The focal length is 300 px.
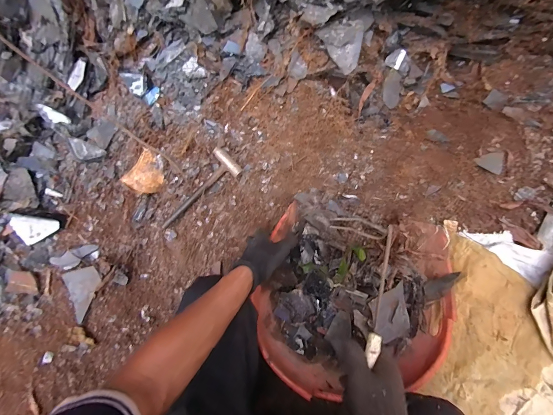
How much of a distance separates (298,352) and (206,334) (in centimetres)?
28.8

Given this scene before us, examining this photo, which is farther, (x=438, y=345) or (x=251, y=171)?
(x=251, y=171)

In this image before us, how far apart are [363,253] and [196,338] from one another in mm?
368

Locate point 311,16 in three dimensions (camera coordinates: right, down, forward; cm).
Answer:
(7.0, -38.4, 60.3)

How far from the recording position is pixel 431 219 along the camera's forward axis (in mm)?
715

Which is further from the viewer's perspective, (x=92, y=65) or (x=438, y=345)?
(x=92, y=65)

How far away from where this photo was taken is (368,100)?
745mm

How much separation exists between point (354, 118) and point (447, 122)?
0.238 m

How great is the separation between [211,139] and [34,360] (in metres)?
0.645

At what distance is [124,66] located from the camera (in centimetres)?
74.0

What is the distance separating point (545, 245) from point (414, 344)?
347 mm

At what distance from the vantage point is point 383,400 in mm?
378

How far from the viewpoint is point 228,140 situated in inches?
27.62

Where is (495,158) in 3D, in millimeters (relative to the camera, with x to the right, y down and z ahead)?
(480, -108, 658)

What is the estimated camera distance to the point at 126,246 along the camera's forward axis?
2.474 feet

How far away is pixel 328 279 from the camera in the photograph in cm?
61.7

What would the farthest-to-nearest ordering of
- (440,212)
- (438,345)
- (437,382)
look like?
(440,212) → (437,382) → (438,345)

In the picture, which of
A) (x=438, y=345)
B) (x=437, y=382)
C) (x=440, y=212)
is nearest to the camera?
(x=438, y=345)

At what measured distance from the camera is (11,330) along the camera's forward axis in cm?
69.2

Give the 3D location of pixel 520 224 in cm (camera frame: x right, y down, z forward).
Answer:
(53.9, 3.7, 66.3)

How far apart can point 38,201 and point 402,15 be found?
942mm

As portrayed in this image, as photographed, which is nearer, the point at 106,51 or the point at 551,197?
the point at 551,197

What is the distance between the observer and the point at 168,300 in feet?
2.414
